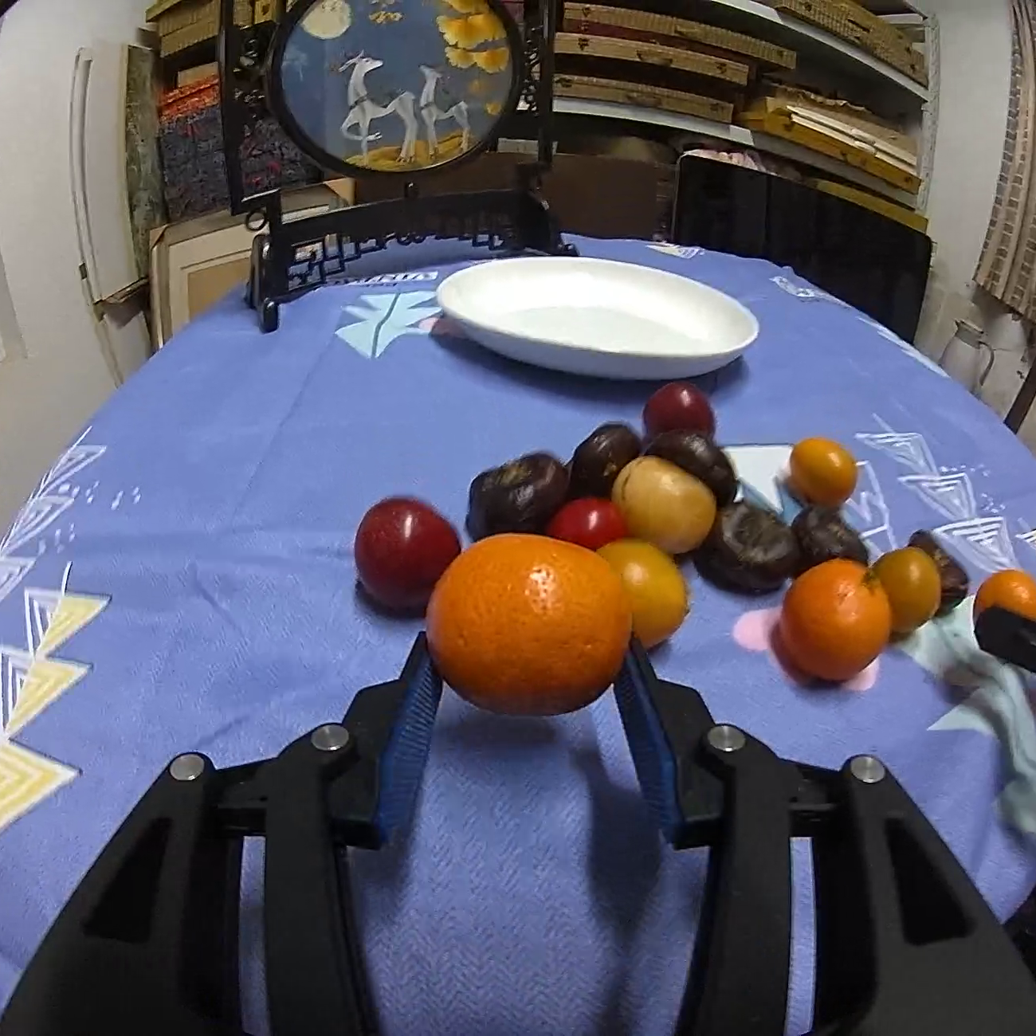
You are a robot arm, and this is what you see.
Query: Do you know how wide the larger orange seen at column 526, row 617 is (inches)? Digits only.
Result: 1.7
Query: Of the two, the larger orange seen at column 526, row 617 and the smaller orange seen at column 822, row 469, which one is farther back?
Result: smaller orange
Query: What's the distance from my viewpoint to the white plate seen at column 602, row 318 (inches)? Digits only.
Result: 15.7
